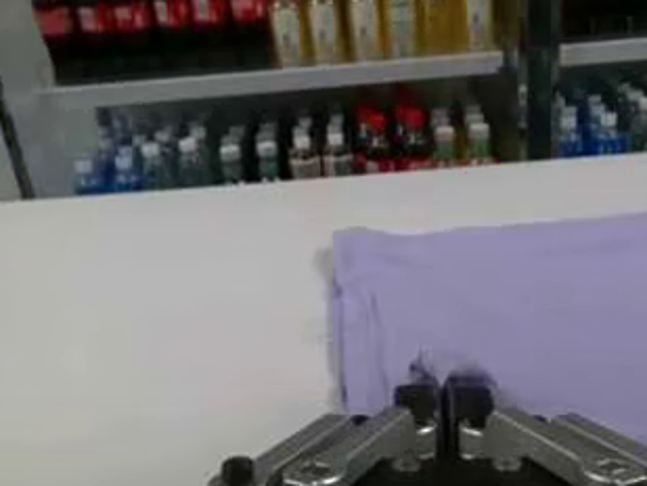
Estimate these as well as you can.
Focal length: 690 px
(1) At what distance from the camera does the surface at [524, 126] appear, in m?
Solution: ~1.28 meters
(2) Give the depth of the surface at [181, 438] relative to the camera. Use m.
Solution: ~0.33 meters
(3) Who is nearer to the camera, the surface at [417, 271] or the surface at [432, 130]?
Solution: the surface at [417, 271]
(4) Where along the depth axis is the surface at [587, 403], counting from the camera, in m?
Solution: ~0.31 meters
